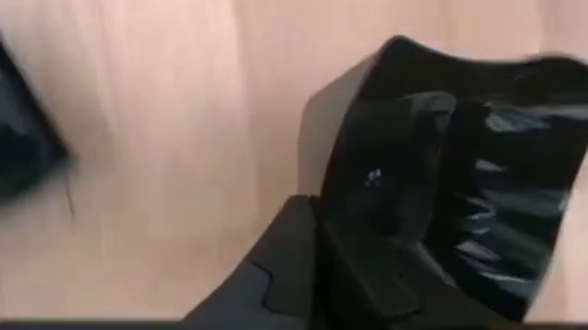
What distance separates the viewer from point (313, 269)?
0.239 feet

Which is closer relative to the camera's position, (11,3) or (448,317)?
(448,317)

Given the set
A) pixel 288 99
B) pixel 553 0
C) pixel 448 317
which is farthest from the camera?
pixel 553 0

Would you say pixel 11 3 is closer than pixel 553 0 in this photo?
Yes

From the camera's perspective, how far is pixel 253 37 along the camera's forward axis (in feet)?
0.602

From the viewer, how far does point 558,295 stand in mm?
237

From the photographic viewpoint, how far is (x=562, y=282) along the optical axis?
9.37 inches

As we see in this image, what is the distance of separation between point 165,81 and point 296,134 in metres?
0.053

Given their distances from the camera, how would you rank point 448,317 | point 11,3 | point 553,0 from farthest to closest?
1. point 553,0
2. point 11,3
3. point 448,317

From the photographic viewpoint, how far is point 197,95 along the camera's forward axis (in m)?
0.178

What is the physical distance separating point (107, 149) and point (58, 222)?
0.029m

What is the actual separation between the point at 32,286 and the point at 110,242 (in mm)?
28

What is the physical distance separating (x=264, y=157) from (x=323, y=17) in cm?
6.0

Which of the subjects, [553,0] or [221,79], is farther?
[553,0]

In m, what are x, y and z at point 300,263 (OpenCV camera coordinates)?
(0.001, 0.014, 0.073)

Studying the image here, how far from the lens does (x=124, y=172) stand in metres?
0.171

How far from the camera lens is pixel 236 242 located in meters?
0.185

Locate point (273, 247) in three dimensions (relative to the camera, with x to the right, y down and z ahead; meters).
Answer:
(-0.003, 0.013, 0.079)

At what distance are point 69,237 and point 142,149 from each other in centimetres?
3.9

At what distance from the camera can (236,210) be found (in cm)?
18.5

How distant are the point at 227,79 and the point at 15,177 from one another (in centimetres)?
7.8

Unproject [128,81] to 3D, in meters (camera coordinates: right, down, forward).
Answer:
(-0.058, -0.029, 0.170)

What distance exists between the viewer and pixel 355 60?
0.198 metres
